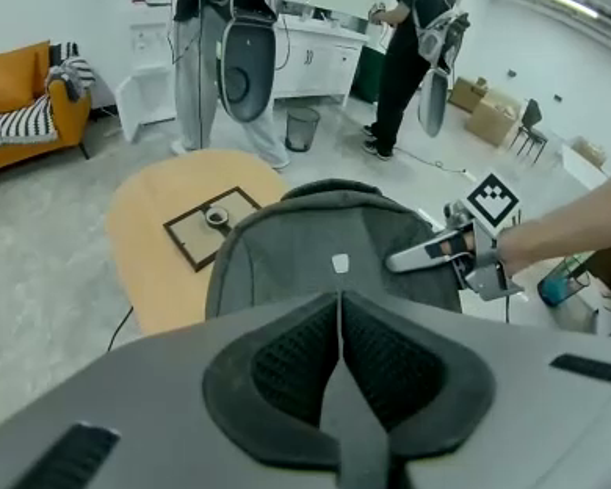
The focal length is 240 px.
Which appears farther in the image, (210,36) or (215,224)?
(210,36)

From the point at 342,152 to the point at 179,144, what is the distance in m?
1.040

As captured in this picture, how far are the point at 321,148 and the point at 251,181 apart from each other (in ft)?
3.336

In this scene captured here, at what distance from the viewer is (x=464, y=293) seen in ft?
3.470

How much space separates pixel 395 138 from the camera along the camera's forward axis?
1.471 m

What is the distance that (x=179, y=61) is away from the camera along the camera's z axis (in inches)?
31.57

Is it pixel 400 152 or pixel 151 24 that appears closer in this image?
pixel 151 24

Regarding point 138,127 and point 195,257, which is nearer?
point 195,257

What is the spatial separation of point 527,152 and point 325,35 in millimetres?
3189

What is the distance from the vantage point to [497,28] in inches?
88.25

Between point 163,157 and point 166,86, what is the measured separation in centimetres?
54.2

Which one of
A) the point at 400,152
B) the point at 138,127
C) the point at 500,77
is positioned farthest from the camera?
the point at 500,77

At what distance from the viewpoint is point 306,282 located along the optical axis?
0.910 ft

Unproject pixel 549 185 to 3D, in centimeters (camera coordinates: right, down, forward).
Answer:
(285.1, -51.3, 188.7)

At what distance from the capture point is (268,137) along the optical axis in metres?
1.190

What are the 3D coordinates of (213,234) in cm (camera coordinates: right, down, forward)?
(-19.5, -1.7, 50.3)

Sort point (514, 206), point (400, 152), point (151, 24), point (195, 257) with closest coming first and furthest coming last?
point (514, 206) < point (195, 257) < point (151, 24) < point (400, 152)

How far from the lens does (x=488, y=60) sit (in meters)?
2.738

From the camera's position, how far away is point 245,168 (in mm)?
671

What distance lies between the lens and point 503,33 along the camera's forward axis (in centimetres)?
222.4

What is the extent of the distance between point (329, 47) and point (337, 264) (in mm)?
1911

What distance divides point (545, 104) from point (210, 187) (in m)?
5.420

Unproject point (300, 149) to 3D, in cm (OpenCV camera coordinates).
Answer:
(-4.5, -60.2, 143.4)
